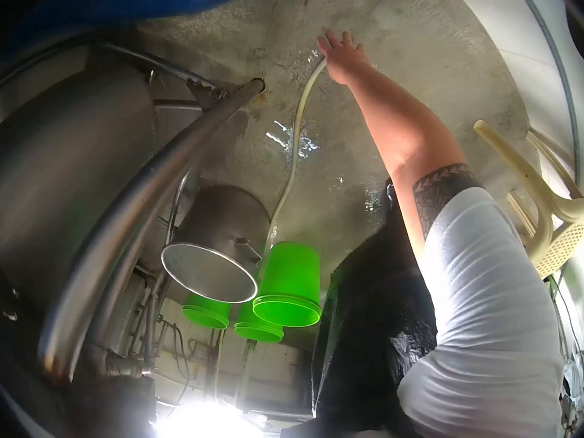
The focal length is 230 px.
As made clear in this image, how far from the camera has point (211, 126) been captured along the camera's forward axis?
0.337 metres

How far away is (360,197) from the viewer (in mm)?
792

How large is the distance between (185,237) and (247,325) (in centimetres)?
73.4

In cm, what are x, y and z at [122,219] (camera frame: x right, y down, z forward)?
(-15.3, 0.0, 16.0)

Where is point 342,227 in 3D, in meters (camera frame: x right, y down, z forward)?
(0.212, 0.036, 0.926)

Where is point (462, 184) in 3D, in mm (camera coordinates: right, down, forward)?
(154, -32, 160)

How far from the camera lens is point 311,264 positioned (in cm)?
101.6

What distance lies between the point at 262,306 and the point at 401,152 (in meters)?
0.944

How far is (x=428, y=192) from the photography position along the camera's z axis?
0.586ft

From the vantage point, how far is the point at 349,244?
98.8 centimetres

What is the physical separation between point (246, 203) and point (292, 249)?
33.3 cm

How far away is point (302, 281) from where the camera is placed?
96.5cm

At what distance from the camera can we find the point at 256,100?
1.975ft

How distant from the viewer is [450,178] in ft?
0.542

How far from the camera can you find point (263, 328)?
3.804 ft
